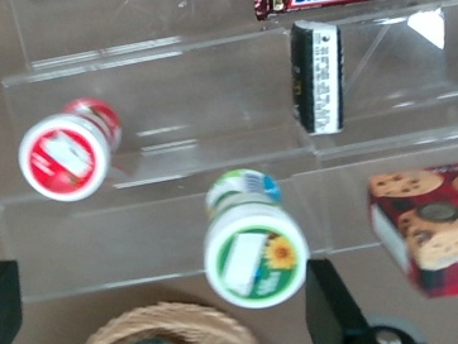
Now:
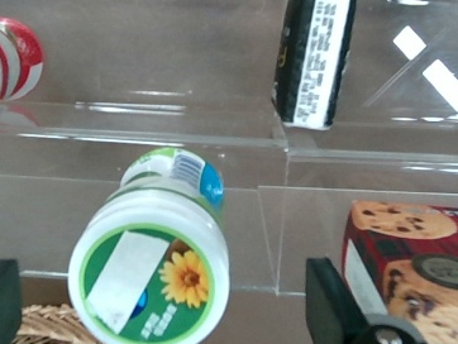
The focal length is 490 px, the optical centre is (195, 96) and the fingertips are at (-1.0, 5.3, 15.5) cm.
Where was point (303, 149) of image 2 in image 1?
[326, 149]
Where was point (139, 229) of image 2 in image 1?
[245, 231]
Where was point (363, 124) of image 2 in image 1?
[364, 116]
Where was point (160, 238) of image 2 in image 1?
[259, 233]
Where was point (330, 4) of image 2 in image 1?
[324, 47]
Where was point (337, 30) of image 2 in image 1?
[332, 63]
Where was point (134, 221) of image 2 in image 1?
[241, 227]
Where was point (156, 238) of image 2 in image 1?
[256, 234]
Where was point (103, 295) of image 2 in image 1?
[233, 275]
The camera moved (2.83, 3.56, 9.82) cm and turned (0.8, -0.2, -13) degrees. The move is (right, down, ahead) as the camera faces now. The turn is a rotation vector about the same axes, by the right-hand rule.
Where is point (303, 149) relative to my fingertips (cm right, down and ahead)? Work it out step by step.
Same point in image 1: (326, 149)
Lens distortion: small
Without the rotation = (326, 149) rotated by (-0.8, 0.2, 13) degrees = (312, 184)
Parallax in y = 184 - 149 = 35 px
Pixels from centre = 184 - 96 = 88 px
Depth = (focal length * move down - pixels from centre * move ahead) / parallax = (490 * 3.56 - 88 * 9.82) / 35 = (1744.4 - 864.16) / 35 = 880.24 / 35 = 25.1 cm
Right of the camera = (x - centre x) * depth / focal length = (303 - 195) * 25.1 / 490 = 5.5 cm
Down from the camera = (y - centre y) * depth / focal length = (149 - 96) * 25.1 / 490 = 2.7 cm
Offset = (right, down, depth) - fingertips = (5.5, 2.7, 25.1) - (-1.0, 5.3, 15.5) = (6.5, -2.6, 9.6) cm
Between the fingers? no
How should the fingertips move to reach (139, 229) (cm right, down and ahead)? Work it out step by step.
Same point in image 1: (245, 231)
Lens distortion: small
Without the rotation = (245, 231) rotated by (-0.8, 0.2, 13) degrees = (214, 246)
Parallax in x = 214 - 139 = 75 px
Pixels from centre = 214 - 195 = 19 px
Depth = (focal length * move right - pixels from centre * move ahead) / parallax = (490 * 2.83 - 19 * 9.82) / 75 = (1386.7 - 186.58) / 75 = 1200.12 / 75 = 16.0 cm
Right of the camera = (x - centre x) * depth / focal length = (139 - 195) * 16.0 / 490 = -1.8 cm
Down from the camera = (y - centre y) * depth / focal length = (229 - 96) * 16.0 / 490 = 4.3 cm
Offset = (right, down, depth) - fingertips = (-1.8, 4.3, 16.0) - (-1.0, 5.3, 15.5) = (-0.8, -1.0, 0.5) cm
Between the fingers? maybe
